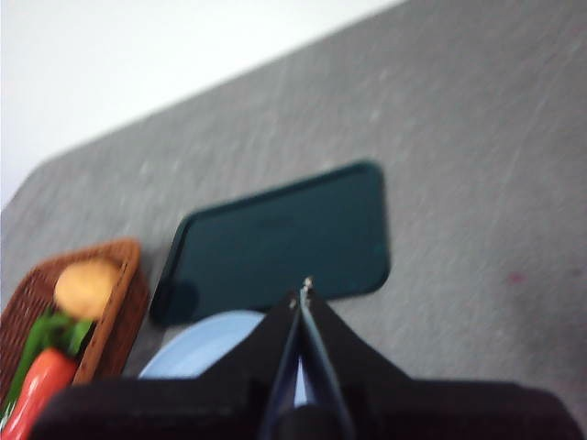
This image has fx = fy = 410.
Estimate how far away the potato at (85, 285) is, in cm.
42.3
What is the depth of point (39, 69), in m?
0.79
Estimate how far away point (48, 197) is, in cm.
81.4
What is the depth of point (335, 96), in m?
0.57
